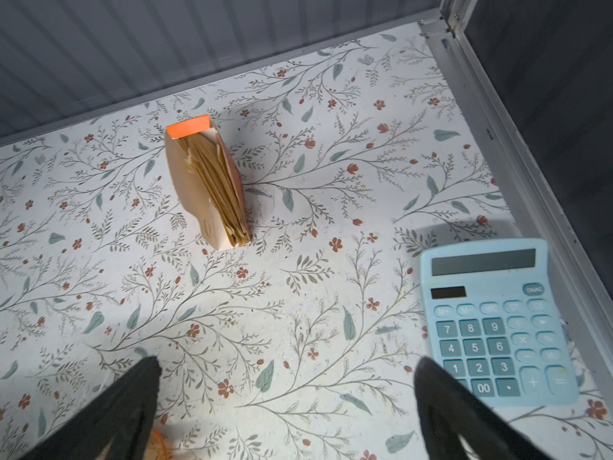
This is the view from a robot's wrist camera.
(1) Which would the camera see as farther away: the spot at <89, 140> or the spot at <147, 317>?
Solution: spot at <89, 140>
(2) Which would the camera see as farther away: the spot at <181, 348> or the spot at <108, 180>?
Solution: spot at <108, 180>
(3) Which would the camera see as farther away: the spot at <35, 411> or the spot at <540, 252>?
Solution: spot at <35, 411>
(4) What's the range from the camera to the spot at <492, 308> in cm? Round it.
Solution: 27
